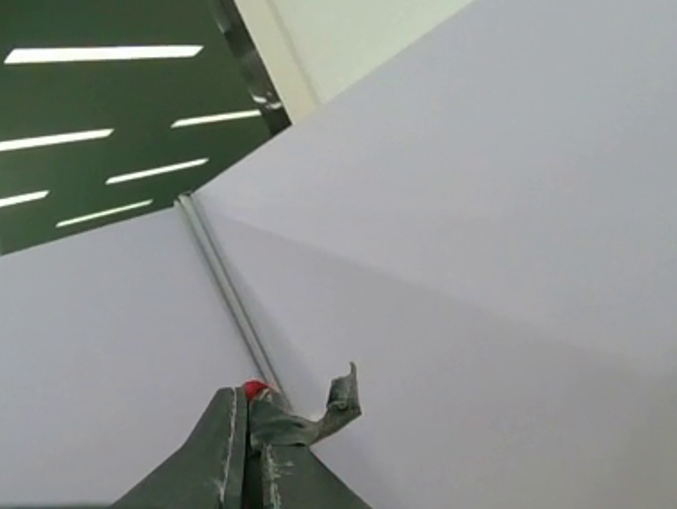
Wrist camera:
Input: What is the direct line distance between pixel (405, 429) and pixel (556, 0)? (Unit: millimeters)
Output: around 674 mm
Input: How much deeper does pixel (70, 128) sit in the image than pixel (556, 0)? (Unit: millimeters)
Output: around 888 mm
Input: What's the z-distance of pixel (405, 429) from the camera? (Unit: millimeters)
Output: around 1176 mm
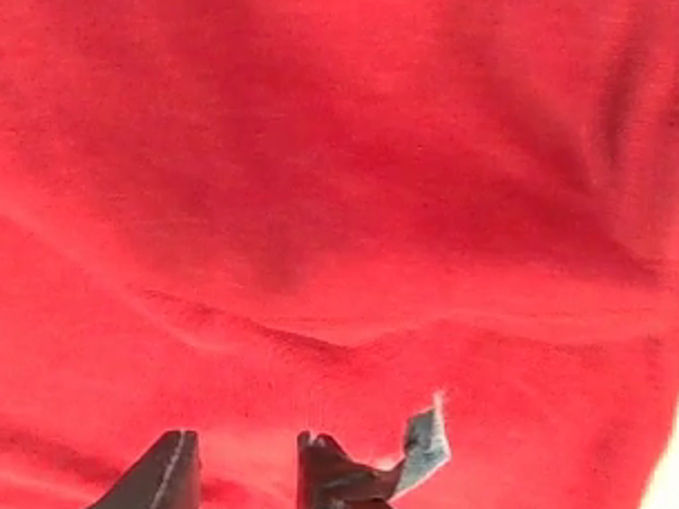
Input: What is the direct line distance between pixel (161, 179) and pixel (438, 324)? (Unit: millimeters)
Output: around 69 mm
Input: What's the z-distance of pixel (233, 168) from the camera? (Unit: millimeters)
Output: around 173 mm
